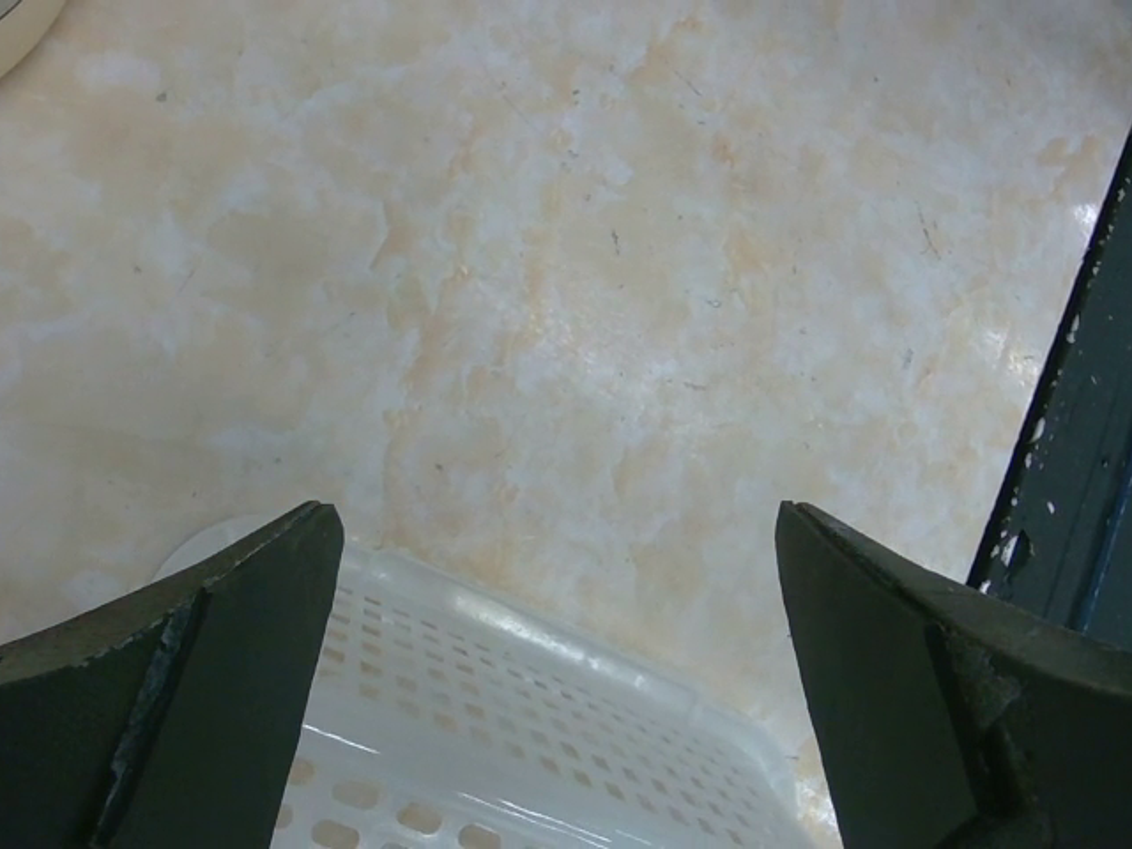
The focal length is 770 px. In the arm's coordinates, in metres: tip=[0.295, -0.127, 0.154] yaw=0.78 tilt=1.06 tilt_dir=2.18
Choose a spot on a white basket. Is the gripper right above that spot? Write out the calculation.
White basket: pixel (494, 738)
Where the gripper would land: (446, 536)
Gap right in the picture ≈ 0.001 m
Gap up in the picture ≈ -0.053 m
Picture right, in the arm's axes = (cos(yaw), sin(yaw)) = (cos(0.78), sin(0.78)) = (0.711, 0.703)
Picture up, in the arm's axes = (-sin(yaw), cos(yaw)) = (-0.703, 0.711)
Move = gap right * picture right + gap up * picture up = 0.001 * (0.711, 0.703) + (-0.053) * (-0.703, 0.711) = (0.038, -0.037) m
Goal = tip + move = (0.295, -0.127) + (0.038, -0.037) = (0.333, -0.164) m
Length of the move = sqrt(0.038^2 + (-0.037)^2) = 0.053 m
Lined up (within 0.02 m)? 0.053 >= 0.02, so no
